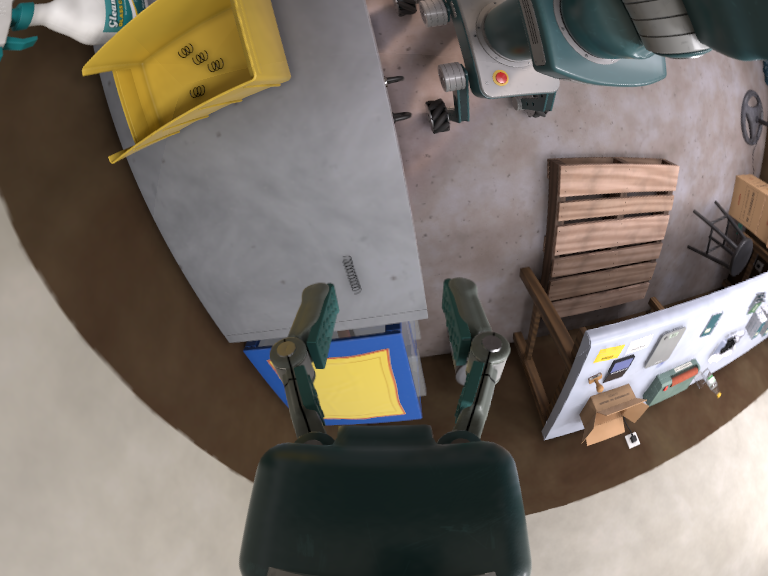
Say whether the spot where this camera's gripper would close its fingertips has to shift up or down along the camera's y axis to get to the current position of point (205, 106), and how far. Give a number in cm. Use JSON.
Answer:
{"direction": "up", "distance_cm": 20.0}

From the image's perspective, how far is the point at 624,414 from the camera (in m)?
1.032

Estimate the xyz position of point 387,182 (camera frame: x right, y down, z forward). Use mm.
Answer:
(5, -148, 400)

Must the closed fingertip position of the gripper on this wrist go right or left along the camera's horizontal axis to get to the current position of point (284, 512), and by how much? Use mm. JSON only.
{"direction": "left", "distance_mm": 21}

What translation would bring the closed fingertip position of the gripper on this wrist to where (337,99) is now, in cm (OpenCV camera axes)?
(-6.2, -25.0, 20.9)

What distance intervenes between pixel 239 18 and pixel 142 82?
256mm

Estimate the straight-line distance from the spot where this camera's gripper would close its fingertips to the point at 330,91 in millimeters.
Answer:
336

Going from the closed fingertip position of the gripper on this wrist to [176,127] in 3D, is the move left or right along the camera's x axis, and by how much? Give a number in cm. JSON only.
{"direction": "left", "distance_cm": 27.1}

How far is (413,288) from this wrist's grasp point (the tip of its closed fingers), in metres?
0.397

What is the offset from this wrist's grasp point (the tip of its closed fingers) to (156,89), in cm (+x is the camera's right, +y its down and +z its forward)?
(-34.5, -30.7, 16.5)

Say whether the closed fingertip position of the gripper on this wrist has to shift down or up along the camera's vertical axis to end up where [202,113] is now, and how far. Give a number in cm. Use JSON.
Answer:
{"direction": "up", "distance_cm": 22.5}

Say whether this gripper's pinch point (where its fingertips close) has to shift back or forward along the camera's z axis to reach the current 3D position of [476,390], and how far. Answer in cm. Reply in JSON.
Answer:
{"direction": "back", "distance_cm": 4.2}

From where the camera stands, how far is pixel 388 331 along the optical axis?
62.5 cm

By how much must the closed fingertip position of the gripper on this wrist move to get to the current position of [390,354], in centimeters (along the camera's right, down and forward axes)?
(1.2, 14.0, 53.3)

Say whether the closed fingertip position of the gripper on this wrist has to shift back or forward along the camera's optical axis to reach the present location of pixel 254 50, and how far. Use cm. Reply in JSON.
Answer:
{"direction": "forward", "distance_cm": 8.1}

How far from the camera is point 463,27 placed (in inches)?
21.92

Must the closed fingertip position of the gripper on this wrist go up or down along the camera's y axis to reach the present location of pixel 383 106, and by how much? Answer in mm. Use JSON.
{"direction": "up", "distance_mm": 241}

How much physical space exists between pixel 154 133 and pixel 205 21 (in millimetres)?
190

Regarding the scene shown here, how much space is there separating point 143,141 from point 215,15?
0.663ft

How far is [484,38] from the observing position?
55.5cm
